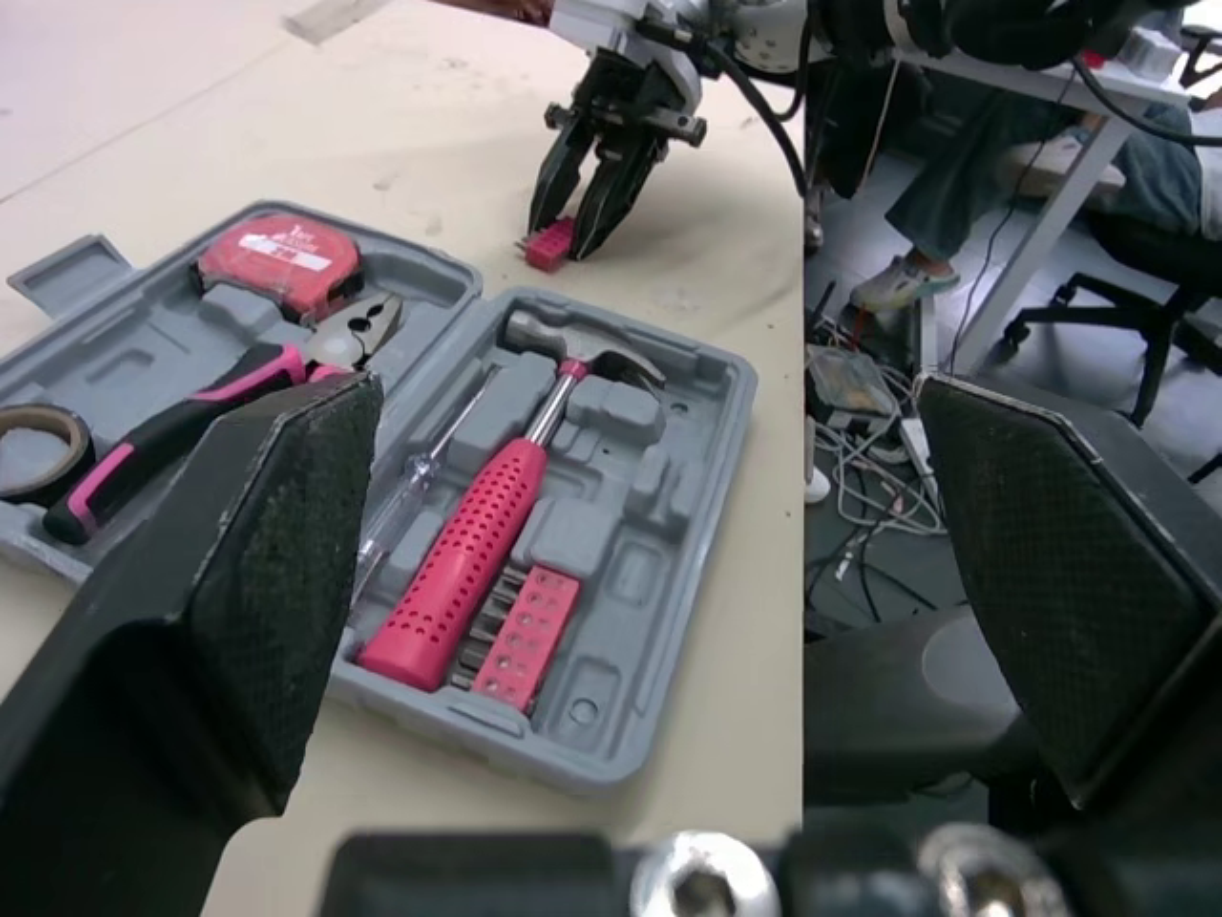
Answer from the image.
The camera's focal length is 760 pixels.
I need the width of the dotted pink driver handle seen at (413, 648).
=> Something like 21 millimetres.
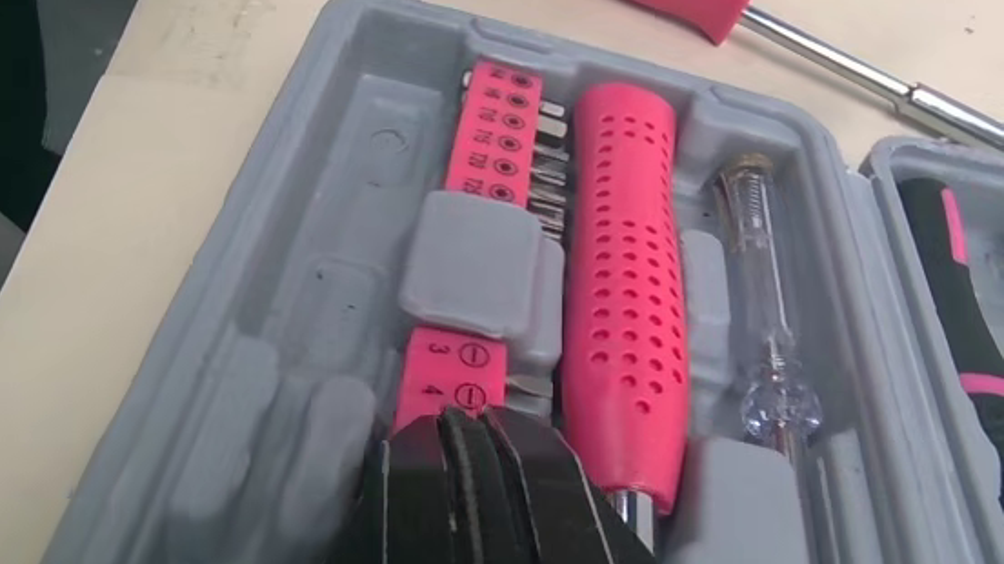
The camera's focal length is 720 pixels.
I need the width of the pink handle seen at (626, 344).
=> Something like 21 millimetres.
